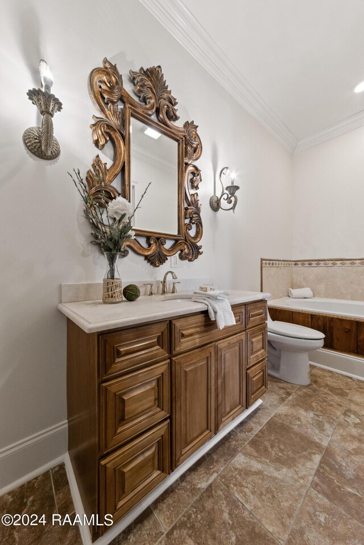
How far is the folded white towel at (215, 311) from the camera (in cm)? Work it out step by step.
Endpoints: (198, 290), (231, 326)
True size ≈ 26.3 cm
Apparent size = √((231 - 198)² + (326 - 290)²) = 49 px
Focal length ≈ 210 px
Depth = focal length × true size / apparent size = 210 × 26.3 / 49 = 112.7 cm
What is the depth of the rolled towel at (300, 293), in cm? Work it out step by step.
Endpoints: (288, 294), (313, 293)
True size ≈ 35.5 cm
Apparent size = √((313 - 288)² + (294 - 293)²) = 25 px
Depth = focal length × true size / apparent size = 210 × 35.5 / 25 = 298.2 cm
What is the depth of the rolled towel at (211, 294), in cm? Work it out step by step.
Endpoints: (193, 294), (228, 294)
True size ≈ 19.7 cm
Apparent size = 228 - 193 = 35 px
Depth = focal length × true size / apparent size = 210 × 19.7 / 35 = 118.2 cm
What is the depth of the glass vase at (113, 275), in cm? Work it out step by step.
Endpoints: (112, 253), (112, 303)
True size ≈ 27.6 cm
Apparent size = 303 - 253 = 50 px
Depth = focal length × true size / apparent size = 210 × 27.6 / 50 = 115.9 cm
